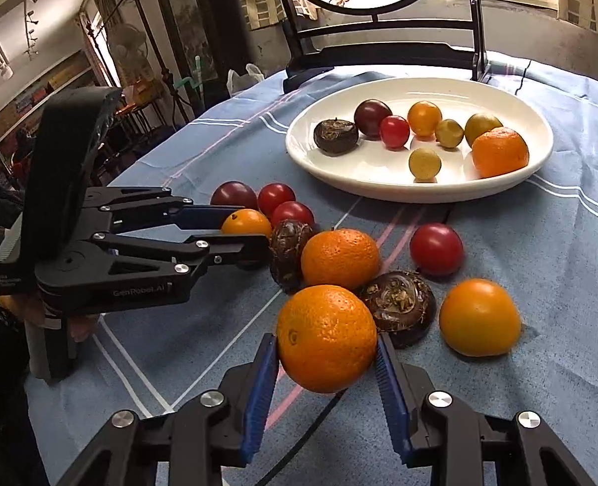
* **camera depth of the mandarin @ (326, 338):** 10 centimeters
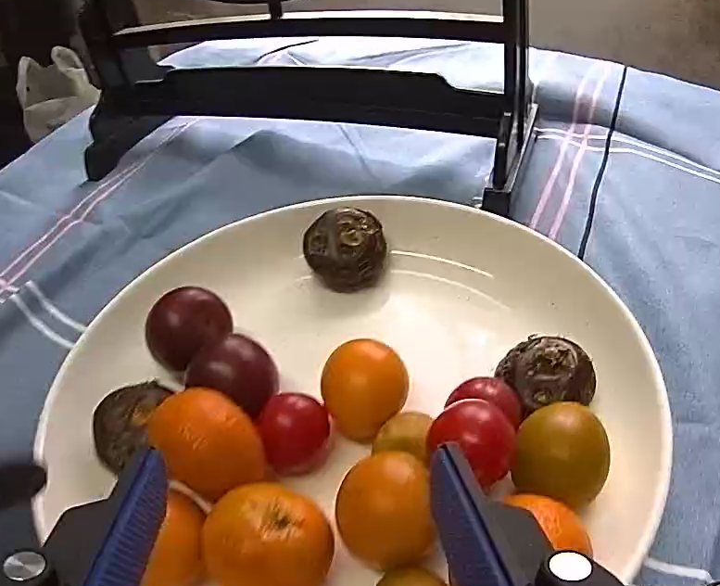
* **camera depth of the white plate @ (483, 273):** 28 centimeters
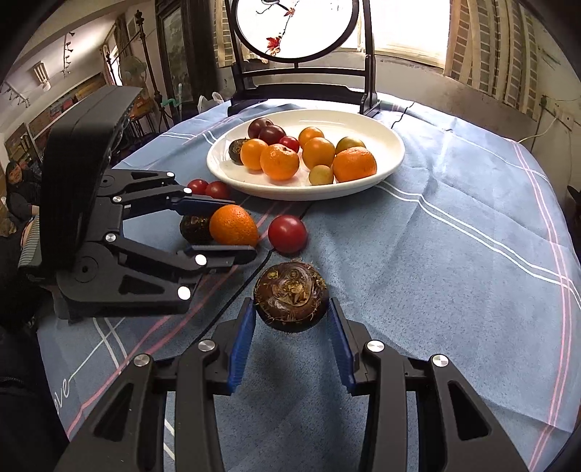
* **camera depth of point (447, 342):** 12 centimeters
